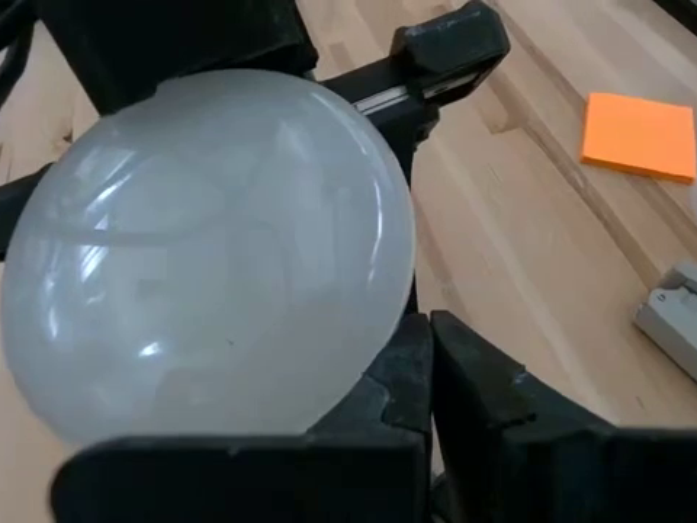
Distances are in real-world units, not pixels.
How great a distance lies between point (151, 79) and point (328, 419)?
0.088 meters

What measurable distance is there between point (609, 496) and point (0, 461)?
30.0cm

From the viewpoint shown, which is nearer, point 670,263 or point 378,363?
point 378,363

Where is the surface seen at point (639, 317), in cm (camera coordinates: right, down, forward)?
(15.9, 3.1, 24.6)

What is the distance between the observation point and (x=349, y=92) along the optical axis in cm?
16.3

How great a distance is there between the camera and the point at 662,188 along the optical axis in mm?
308

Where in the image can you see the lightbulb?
(206,254)

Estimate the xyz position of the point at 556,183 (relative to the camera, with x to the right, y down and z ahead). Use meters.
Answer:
(0.145, -0.054, 0.317)

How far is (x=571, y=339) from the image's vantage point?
0.255m

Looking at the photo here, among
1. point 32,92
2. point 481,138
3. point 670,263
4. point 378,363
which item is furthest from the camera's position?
point 32,92

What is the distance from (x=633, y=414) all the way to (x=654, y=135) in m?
0.209

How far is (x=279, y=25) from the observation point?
4.19 inches

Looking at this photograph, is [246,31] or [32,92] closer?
[246,31]

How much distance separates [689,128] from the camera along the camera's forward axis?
32.6 cm

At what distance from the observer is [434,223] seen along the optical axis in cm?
30.9

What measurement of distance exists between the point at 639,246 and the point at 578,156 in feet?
0.270

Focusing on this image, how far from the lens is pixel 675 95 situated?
357 mm

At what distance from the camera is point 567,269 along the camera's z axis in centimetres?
28.0
